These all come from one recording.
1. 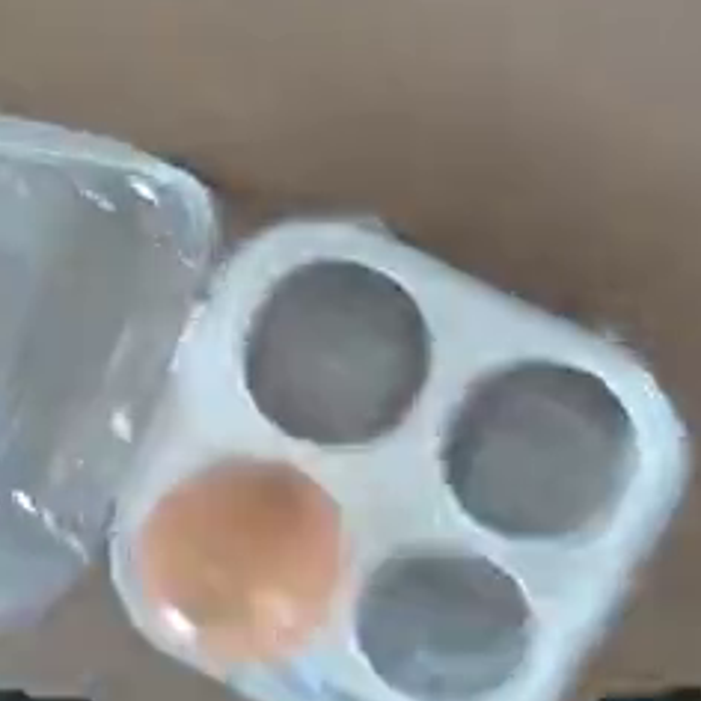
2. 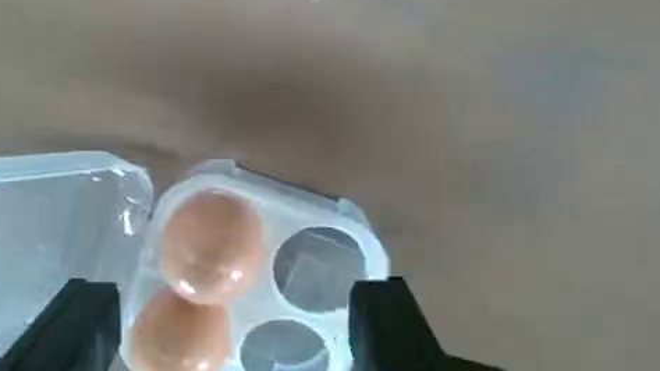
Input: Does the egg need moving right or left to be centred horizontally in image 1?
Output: Right.
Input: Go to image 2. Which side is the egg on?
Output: Left.
